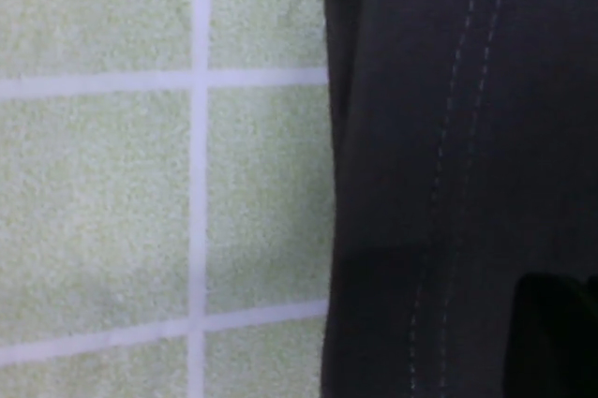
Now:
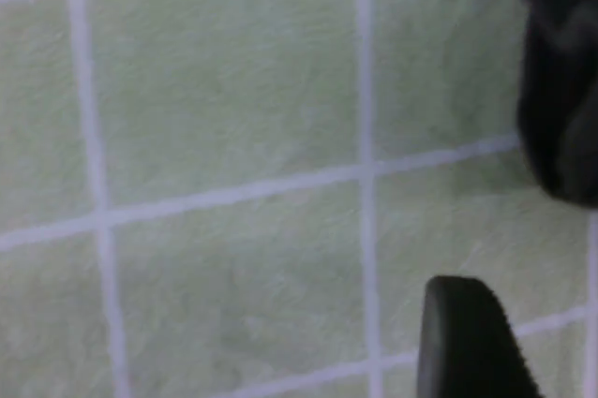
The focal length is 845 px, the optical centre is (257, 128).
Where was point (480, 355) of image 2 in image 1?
on the gripper
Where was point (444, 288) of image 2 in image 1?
on the gripper
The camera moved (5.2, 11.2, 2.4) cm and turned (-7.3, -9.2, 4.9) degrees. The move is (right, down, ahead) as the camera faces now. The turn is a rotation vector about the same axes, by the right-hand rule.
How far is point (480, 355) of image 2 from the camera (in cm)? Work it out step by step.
Same point in image 1: it moves with the camera, so can't triangulate
Depth by eye ≈ 9.7 cm
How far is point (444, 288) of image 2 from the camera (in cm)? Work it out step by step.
Same point in image 1: it moves with the camera, so can't triangulate
Depth by eye ≈ 11.3 cm
